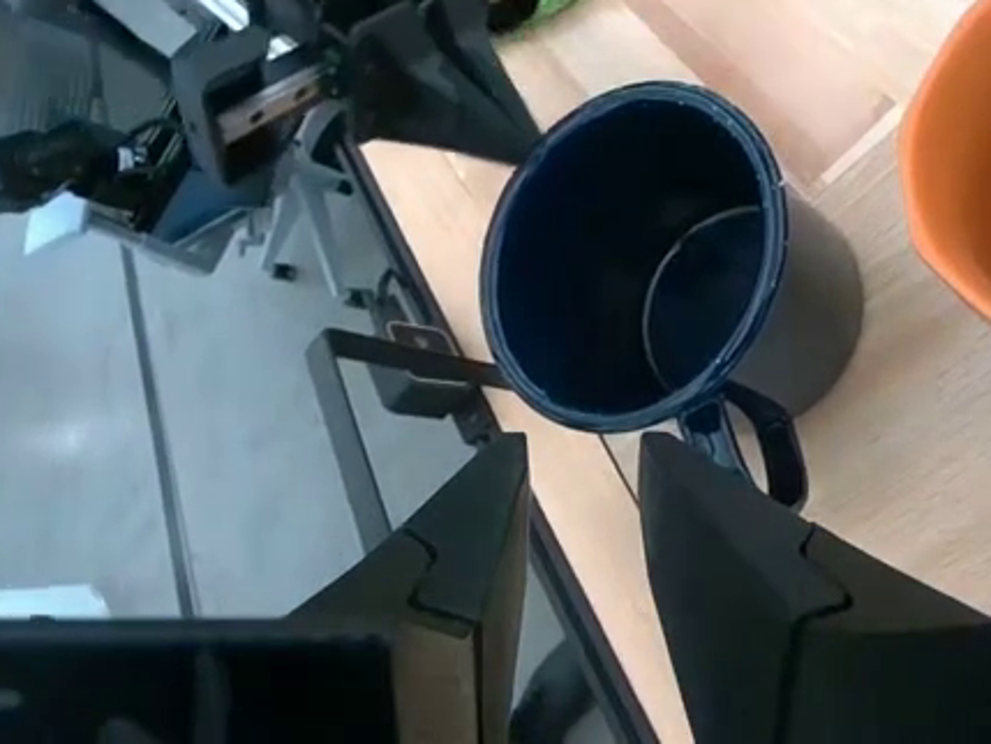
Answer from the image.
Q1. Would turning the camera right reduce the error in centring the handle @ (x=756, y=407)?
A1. yes

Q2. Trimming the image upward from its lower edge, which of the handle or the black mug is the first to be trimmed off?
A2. the handle

